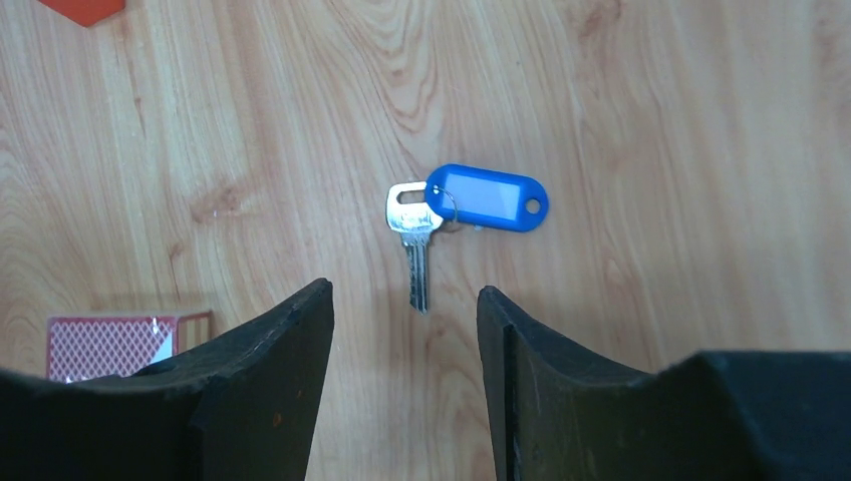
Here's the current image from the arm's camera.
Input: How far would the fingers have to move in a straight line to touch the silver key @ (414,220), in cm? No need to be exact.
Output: approximately 4cm
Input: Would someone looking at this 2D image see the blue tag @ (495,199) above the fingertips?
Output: yes
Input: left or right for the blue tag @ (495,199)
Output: right
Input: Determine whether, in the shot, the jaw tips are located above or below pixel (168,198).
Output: below
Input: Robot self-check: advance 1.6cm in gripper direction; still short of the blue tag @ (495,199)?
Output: yes
